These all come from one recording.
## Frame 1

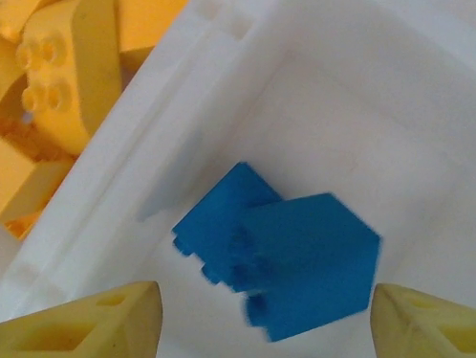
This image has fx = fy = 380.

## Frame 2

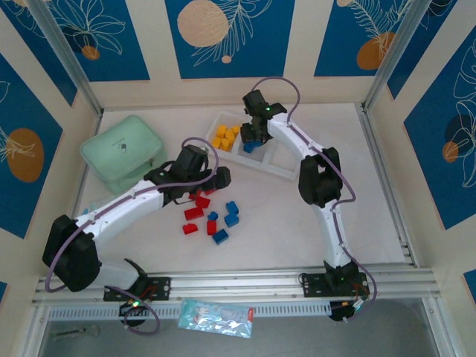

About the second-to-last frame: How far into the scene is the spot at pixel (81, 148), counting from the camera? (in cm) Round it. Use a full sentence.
The spot at pixel (81, 148) lies at roughly 15 cm from the camera.

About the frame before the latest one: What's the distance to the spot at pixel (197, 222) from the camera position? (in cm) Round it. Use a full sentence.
The distance from the camera to the spot at pixel (197, 222) is 15 cm.

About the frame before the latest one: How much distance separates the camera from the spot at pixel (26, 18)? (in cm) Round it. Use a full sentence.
The spot at pixel (26, 18) lies at roughly 15 cm from the camera.

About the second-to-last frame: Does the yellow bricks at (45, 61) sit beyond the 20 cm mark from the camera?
Nope.

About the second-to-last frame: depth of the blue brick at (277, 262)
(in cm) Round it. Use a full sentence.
The estimated depth of the blue brick at (277, 262) from the camera is 12 cm.

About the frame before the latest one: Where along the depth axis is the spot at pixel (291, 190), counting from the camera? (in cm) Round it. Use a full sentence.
The z-distance from the camera to the spot at pixel (291, 190) is 17 cm.

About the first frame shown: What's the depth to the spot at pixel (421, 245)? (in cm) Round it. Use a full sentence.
Along the camera's viewing axis, the spot at pixel (421, 245) is 17 cm out.

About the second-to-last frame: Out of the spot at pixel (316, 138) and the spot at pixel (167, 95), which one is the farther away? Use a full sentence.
Between the spot at pixel (316, 138) and the spot at pixel (167, 95), the object deeper in the scene is the spot at pixel (316, 138).

